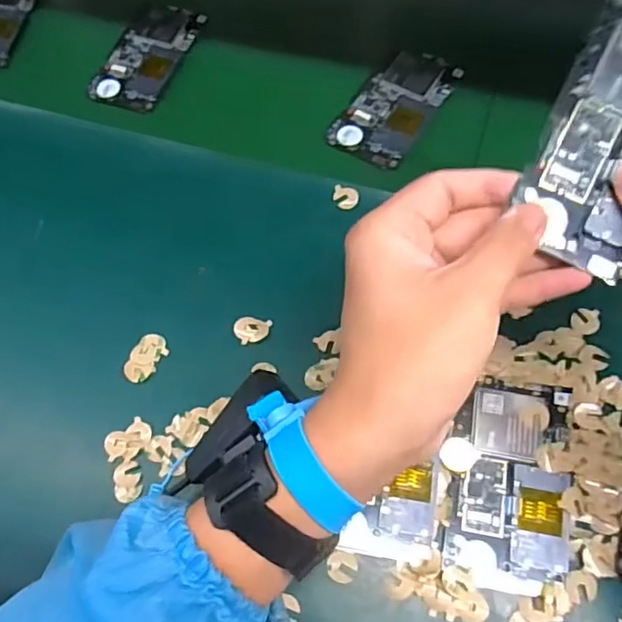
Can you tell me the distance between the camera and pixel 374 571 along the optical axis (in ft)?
1.080

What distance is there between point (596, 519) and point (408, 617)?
4.85 inches

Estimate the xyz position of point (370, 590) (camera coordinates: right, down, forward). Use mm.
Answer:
(34, 161, 326)

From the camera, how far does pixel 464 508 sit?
34.3 cm

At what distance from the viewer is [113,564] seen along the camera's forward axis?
24.6cm

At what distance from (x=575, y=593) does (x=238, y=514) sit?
0.672 feet

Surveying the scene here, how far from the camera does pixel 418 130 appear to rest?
483 mm

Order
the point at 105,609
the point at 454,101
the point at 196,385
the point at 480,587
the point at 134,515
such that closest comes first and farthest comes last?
1. the point at 105,609
2. the point at 134,515
3. the point at 480,587
4. the point at 196,385
5. the point at 454,101

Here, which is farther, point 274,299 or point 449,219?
point 274,299

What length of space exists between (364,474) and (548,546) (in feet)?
0.517

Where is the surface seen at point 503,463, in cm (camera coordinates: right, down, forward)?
(11.5, 9.3, 35.4)

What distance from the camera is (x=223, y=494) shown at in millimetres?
256

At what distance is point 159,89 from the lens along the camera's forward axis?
1.675 feet

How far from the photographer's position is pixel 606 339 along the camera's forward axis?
1.294 feet

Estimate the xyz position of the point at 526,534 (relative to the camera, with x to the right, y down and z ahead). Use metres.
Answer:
(0.123, 0.129, 0.336)

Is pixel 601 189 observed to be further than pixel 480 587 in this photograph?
No

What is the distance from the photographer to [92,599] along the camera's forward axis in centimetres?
23.8

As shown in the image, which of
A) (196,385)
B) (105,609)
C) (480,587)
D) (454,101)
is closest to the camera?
(105,609)

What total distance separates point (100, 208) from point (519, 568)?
0.377 metres

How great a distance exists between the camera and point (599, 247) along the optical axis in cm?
28.4

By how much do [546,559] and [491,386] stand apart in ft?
0.343

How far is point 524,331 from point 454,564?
15.9cm

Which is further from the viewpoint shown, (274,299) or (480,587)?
(274,299)
